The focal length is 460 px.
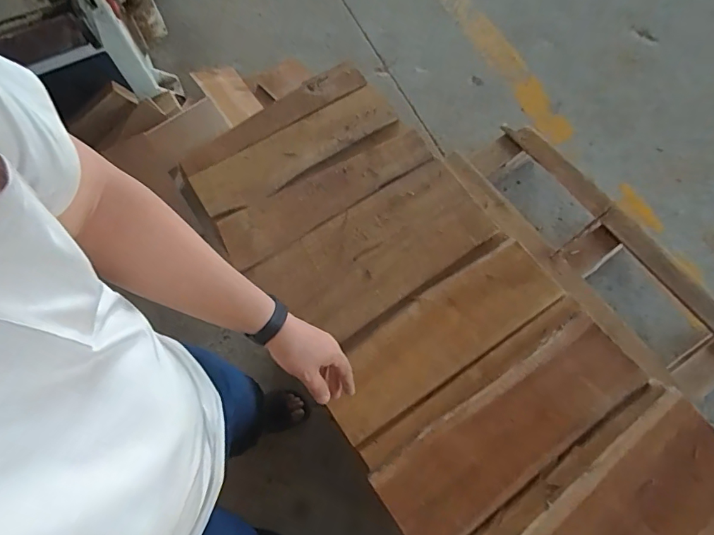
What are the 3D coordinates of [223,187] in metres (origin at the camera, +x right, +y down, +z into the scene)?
(-0.308, -0.184, 1.066)

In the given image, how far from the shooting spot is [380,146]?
1.069 m

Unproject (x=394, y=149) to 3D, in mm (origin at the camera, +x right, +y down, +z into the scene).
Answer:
(86, -271, 1059)

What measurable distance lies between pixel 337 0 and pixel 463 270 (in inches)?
70.70

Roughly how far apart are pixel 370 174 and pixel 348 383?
56.2cm

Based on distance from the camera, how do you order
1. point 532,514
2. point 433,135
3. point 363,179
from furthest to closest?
point 433,135 → point 363,179 → point 532,514

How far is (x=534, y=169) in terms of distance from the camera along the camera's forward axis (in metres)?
1.556

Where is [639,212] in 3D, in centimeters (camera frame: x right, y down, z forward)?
(95.2, -18.6, 155.6)

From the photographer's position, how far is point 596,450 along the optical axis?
0.769 metres

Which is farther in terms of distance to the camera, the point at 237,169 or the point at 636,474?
the point at 237,169

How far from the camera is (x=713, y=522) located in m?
0.740

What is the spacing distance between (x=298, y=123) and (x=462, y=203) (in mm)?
465

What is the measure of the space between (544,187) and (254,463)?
4.096ft

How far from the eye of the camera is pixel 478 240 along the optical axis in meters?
0.960

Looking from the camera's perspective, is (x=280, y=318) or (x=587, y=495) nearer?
(x=280, y=318)

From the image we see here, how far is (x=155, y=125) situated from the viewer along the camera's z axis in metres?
1.628

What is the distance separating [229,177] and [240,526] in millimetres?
726

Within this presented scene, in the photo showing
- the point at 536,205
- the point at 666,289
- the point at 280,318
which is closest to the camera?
the point at 280,318

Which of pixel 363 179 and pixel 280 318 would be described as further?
pixel 363 179

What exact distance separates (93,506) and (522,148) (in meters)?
1.559

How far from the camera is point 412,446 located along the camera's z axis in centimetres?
79.8

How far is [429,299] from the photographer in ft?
3.006

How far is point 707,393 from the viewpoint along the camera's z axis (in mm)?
1287
